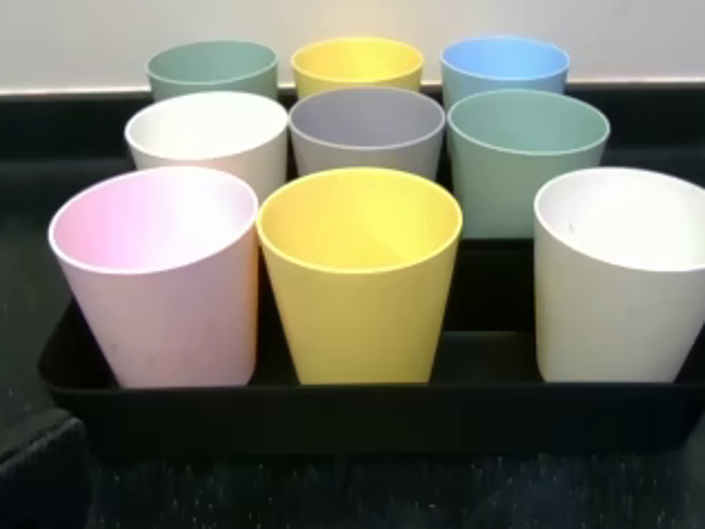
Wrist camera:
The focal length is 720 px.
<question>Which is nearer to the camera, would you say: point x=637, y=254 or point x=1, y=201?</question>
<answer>Point x=637, y=254</answer>
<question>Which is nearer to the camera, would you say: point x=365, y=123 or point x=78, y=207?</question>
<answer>Point x=78, y=207</answer>
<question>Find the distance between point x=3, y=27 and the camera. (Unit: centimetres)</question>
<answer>45.9 cm</answer>
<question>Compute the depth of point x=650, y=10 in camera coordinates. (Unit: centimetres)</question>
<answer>45.2 cm</answer>
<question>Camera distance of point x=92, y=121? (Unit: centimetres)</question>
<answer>48.3 cm</answer>
